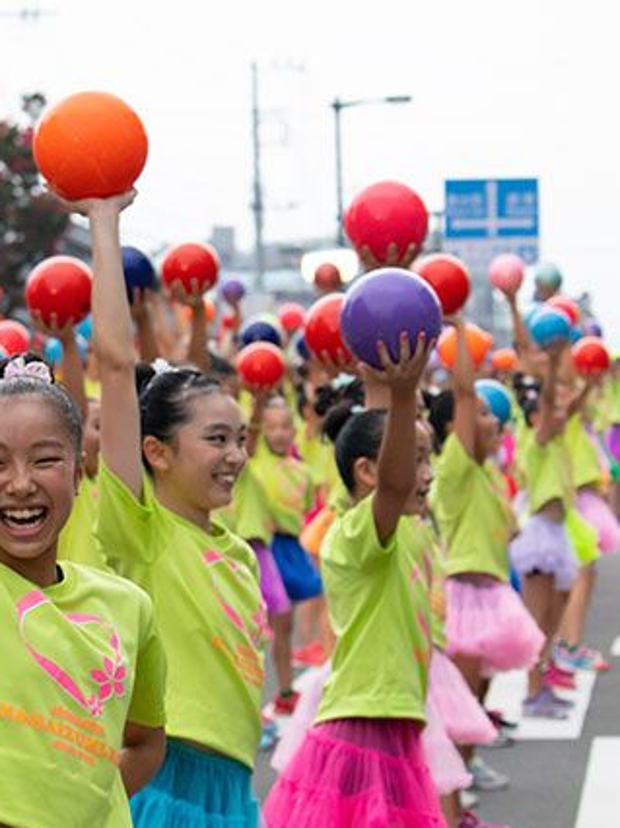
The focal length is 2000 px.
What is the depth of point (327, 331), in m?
6.840
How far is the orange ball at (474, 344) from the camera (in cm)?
920.3
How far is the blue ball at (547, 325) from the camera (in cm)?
1118.8
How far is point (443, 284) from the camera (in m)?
6.734
